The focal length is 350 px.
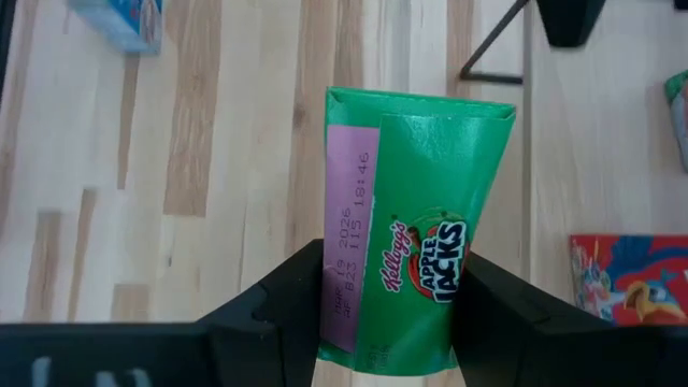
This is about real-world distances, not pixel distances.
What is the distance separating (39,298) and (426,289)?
450mm

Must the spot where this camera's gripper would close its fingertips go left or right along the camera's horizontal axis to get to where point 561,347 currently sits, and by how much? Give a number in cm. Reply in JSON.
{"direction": "right", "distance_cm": 2.2}

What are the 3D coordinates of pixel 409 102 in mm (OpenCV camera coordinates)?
(12, -19, 69)

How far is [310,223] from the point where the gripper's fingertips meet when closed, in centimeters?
27.9

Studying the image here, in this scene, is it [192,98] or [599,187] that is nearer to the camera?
[599,187]

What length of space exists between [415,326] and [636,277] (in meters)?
0.179

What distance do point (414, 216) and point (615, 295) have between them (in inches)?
7.89

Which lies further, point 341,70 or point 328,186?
point 341,70

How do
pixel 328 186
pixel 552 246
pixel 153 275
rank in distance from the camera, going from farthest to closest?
pixel 153 275 → pixel 552 246 → pixel 328 186

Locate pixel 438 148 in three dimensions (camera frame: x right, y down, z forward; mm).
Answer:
(18, -10, 70)

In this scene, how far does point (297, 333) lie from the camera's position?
0.071m

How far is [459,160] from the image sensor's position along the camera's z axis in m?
0.070

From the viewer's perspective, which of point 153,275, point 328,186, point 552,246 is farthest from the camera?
point 153,275

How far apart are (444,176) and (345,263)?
31 mm

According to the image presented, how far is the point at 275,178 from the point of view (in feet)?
1.267

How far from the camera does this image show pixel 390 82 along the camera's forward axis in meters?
0.404

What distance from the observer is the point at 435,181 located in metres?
0.072

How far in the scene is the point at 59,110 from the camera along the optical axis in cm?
38.1

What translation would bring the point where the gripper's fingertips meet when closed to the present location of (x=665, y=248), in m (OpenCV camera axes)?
(0.151, 0.008, 0.064)

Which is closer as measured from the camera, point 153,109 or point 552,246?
point 552,246

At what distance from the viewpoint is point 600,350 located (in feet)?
0.145

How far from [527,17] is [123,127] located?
1.350 feet

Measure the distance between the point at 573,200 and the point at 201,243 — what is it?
348mm

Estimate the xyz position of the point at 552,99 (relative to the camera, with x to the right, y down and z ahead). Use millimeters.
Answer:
(151, -71, 253)

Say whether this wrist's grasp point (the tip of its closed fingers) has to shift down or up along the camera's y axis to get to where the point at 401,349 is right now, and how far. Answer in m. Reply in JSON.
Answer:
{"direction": "down", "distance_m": 0.019}

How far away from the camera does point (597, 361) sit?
0.147 ft

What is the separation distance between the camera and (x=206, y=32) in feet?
1.309
